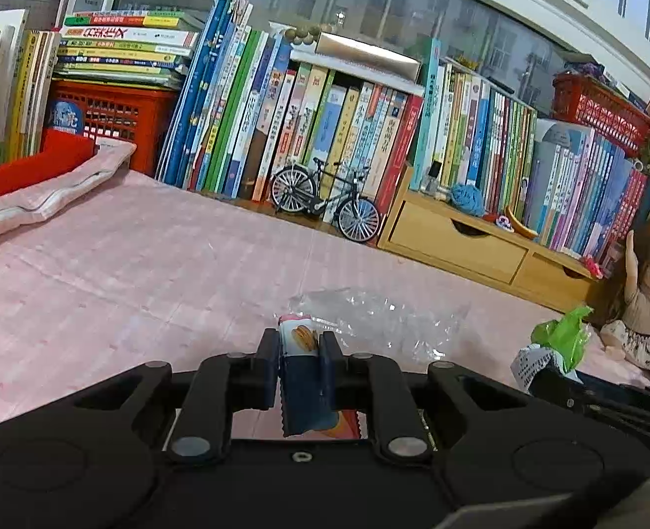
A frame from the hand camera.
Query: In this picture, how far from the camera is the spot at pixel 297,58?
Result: 47.6 cm.
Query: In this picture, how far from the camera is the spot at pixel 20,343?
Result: 18.1 cm.
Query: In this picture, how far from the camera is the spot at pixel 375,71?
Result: 48.6 cm.
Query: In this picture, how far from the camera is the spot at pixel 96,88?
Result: 42.9 cm.
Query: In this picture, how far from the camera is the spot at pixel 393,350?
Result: 24.7 cm.
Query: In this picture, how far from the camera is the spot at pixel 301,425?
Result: 13.7 cm.
